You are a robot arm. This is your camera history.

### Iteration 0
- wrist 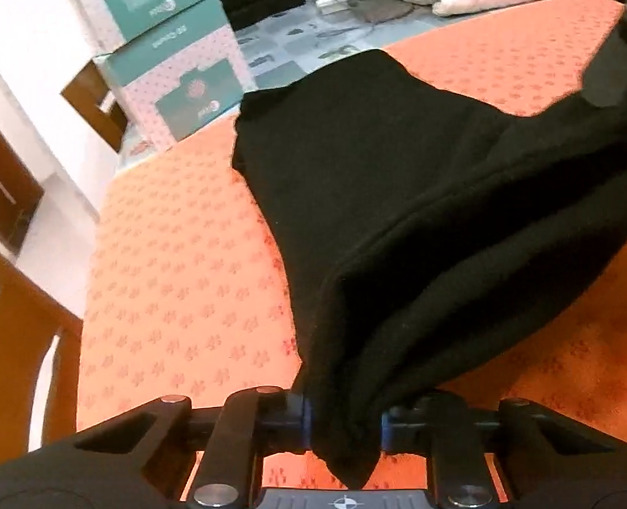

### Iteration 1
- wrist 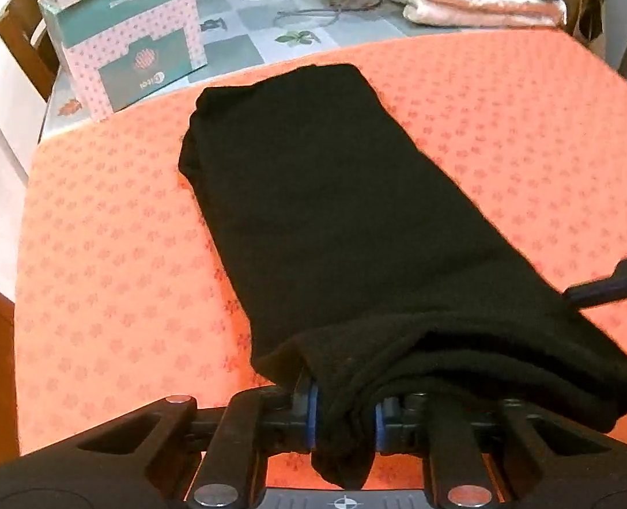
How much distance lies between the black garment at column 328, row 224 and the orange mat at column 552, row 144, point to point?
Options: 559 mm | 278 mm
278 mm
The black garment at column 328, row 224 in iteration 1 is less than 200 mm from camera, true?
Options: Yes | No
No
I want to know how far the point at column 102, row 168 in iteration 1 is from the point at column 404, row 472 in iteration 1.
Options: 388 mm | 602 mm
388 mm
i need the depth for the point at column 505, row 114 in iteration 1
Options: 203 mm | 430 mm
430 mm
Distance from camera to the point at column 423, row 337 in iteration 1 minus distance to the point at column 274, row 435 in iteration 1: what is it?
25 mm
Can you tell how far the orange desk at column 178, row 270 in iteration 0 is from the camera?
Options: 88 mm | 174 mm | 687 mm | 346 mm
346 mm
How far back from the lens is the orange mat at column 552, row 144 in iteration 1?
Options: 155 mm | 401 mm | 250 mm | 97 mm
401 mm
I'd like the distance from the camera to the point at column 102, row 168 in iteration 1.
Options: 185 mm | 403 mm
403 mm
